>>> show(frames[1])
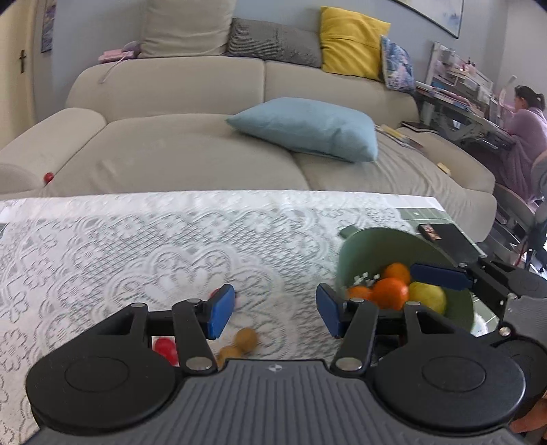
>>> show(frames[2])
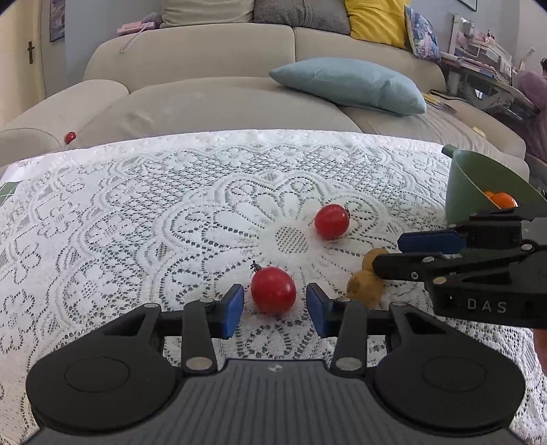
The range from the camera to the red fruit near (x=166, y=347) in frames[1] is 8.6 inches.
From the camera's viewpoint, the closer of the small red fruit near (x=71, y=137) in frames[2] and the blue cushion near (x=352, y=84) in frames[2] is the small red fruit.
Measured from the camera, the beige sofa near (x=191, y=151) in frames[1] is 24.9 inches away.
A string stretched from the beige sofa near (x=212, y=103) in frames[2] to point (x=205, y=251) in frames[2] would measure 18.4 inches.
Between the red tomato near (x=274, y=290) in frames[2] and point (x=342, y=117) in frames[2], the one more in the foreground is the red tomato near (x=274, y=290) in frames[2].
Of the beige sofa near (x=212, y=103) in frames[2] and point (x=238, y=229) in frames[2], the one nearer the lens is point (x=238, y=229) in frames[2].
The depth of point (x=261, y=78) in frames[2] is 30.5 inches.
